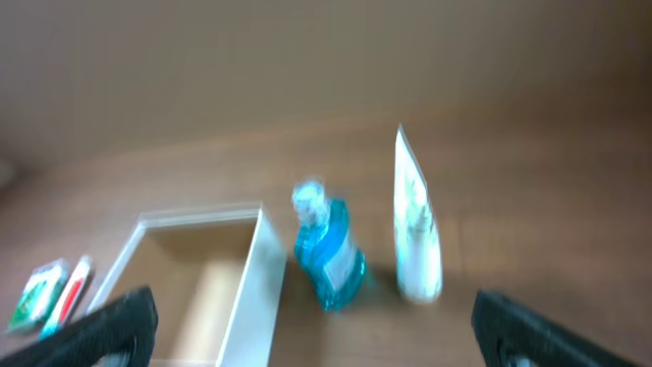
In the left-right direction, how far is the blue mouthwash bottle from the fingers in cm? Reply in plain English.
To be in line with the blue mouthwash bottle, the fingertips should slide 0.5 cm to the right.

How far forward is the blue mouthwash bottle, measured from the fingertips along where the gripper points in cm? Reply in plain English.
Only counting the approach direction, the blue mouthwash bottle is forward of the fingertip plane by 20.2 cm.

